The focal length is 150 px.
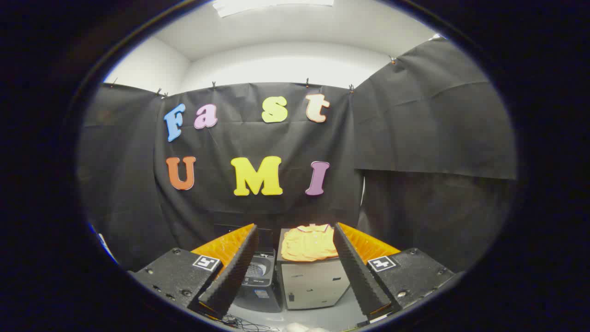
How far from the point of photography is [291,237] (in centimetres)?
67.3

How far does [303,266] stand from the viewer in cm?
52.8

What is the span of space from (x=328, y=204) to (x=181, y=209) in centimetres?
131.5

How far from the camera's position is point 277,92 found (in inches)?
42.17

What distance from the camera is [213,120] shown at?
0.995 meters

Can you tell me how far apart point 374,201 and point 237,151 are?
108.4 centimetres

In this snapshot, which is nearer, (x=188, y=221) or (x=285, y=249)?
(x=285, y=249)

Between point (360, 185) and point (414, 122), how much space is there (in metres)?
0.705

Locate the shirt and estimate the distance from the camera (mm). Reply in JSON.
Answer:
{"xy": [309, 244], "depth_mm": 597}

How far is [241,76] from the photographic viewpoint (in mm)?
1002

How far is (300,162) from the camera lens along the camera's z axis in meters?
1.115

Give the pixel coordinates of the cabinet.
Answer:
[313, 283]

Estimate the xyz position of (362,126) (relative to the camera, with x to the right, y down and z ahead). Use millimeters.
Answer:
(478, -353, 1003)

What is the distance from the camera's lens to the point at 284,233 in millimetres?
749

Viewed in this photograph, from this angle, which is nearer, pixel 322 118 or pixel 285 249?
pixel 285 249

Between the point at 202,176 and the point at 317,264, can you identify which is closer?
the point at 317,264

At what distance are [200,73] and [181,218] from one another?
1.644 meters

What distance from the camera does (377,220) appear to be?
87.2cm

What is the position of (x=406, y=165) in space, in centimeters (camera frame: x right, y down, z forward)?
(56.1, -1.1, 62.6)

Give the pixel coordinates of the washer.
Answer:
(259, 281)
